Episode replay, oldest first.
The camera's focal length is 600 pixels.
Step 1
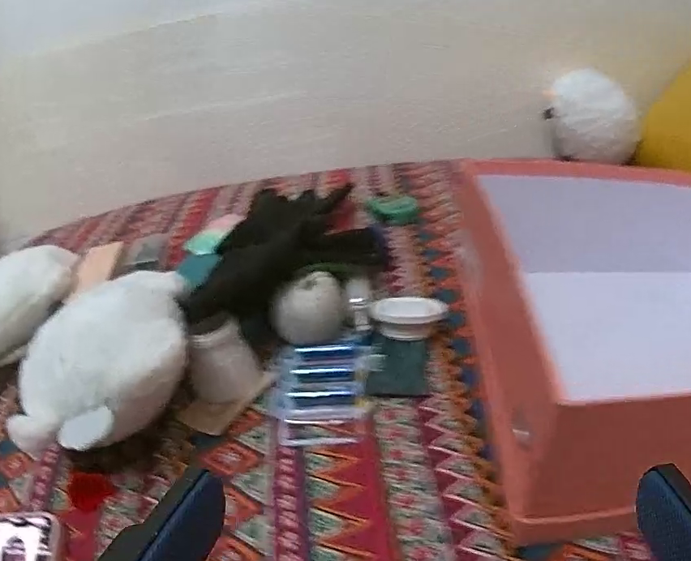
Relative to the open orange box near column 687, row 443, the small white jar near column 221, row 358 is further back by 171 millimetres.
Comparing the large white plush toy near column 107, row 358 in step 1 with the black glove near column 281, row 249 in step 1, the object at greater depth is the black glove.
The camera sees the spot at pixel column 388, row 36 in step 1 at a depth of 797 millimetres.
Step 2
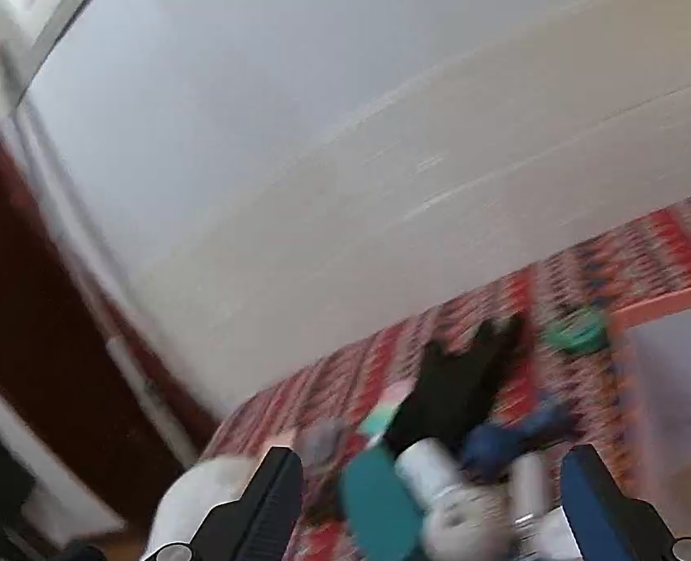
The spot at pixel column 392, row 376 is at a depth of 656 millimetres.
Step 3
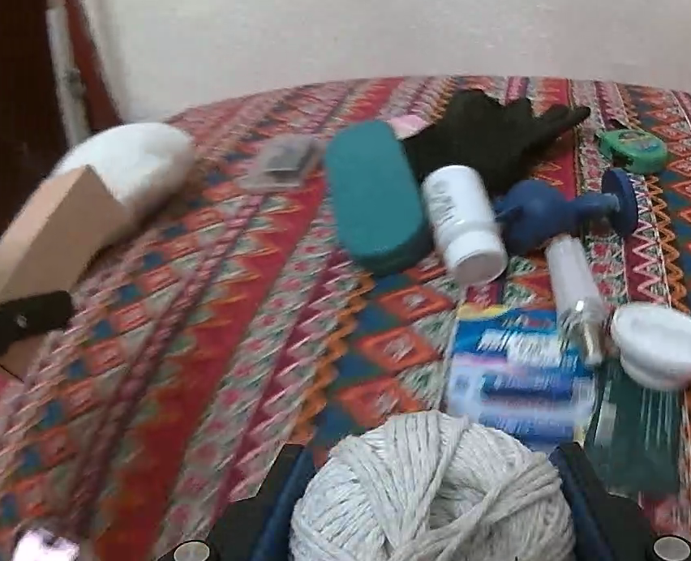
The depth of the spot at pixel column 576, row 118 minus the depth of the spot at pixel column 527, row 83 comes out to -149 millimetres.
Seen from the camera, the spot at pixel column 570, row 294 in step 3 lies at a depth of 279 millimetres.
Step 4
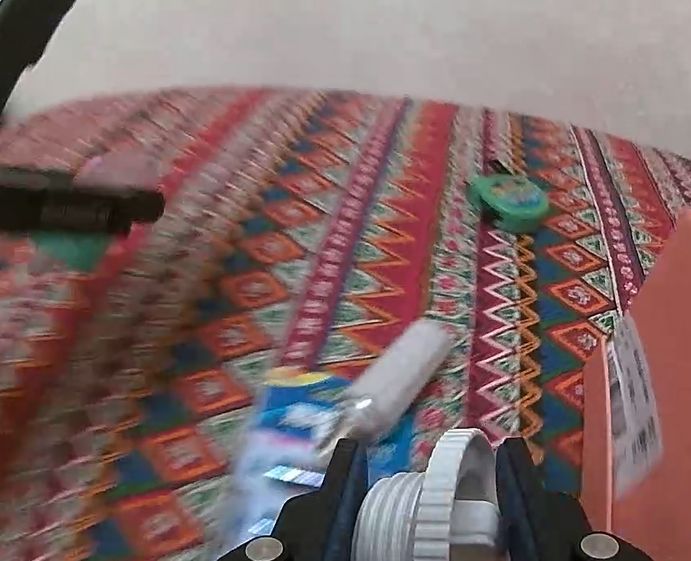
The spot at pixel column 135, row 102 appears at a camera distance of 597 millimetres.
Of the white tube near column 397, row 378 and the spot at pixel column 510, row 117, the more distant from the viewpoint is the spot at pixel column 510, row 117.
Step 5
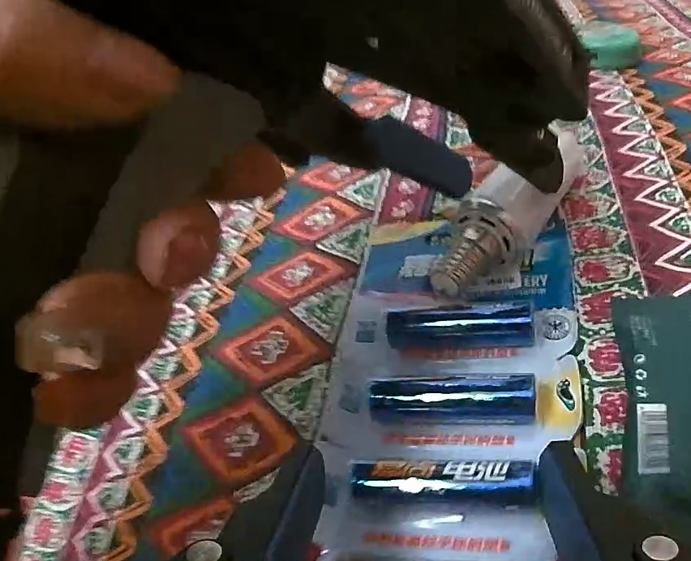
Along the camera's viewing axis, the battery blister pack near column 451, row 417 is 145 millimetres out.
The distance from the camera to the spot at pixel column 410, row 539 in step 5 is 123 millimetres.
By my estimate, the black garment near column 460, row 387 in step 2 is 490 millimetres from the camera.
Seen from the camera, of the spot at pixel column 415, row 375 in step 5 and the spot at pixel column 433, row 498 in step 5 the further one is the spot at pixel column 415, row 375 in step 5.
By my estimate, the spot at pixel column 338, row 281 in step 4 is 341 millimetres from the camera.
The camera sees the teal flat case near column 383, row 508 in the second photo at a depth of 408 millimetres.
